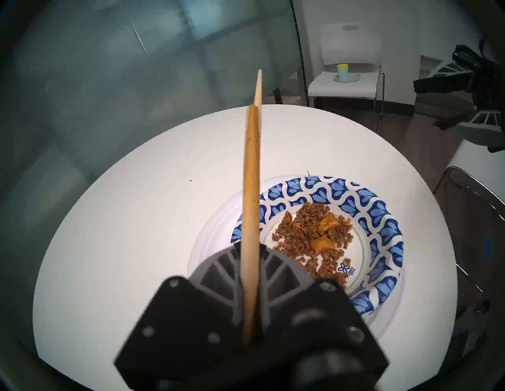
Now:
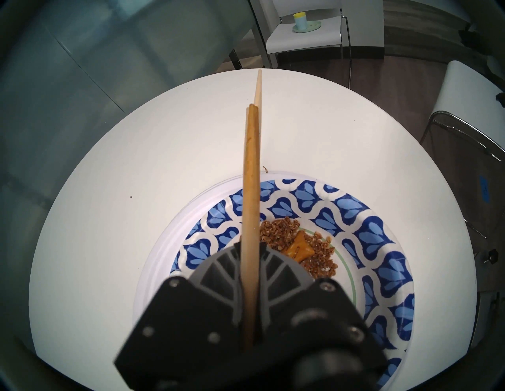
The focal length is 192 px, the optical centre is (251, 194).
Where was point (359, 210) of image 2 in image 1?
[372, 196]
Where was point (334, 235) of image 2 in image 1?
[353, 216]
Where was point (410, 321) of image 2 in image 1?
[402, 257]
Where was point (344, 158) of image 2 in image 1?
[365, 177]
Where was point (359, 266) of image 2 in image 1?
[368, 235]
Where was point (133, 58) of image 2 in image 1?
[196, 74]
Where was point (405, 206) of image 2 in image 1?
[405, 213]
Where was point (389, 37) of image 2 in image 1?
[422, 97]
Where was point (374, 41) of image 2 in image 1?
[405, 98]
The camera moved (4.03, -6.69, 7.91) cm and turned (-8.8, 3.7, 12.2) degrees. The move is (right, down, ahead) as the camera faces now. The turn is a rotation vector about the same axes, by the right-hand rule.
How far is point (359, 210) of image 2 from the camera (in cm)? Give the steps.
In image 1: (372, 196)
Lens distortion: too large to triangulate
Estimated depth: about 12.8 cm
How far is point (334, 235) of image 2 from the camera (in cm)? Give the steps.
In image 1: (353, 216)
Lens distortion: small
With the camera's turn undone = (353, 216) rotated by (8.8, -3.7, -12.2) degrees = (337, 166)
Shift in y = 166 - 235 = -69 px
Pixels from centre = 166 - 194 = -28 px
Depth = (focal length * move down - pixels from centre * move ahead) / shift = (192 * (-6.69) - (-28) * 7.91) / (-69) = (-1284.48 - (-221.48)) / (-69) = -1063 / (-69) = 15.4 cm
